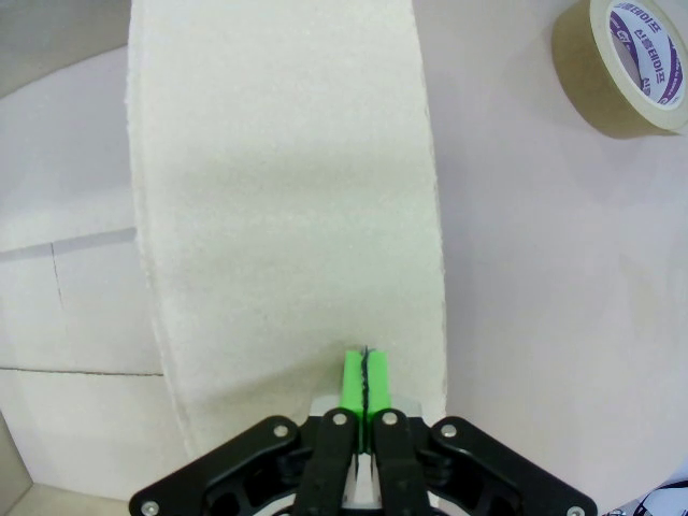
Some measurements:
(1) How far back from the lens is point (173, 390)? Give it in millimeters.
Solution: 132
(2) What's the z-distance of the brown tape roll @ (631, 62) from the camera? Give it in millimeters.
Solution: 213
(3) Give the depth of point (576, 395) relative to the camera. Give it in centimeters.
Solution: 25.1
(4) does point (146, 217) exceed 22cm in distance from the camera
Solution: nope
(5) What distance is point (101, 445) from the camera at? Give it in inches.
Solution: 9.2
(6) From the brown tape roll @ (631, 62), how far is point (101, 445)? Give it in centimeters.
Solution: 51.9
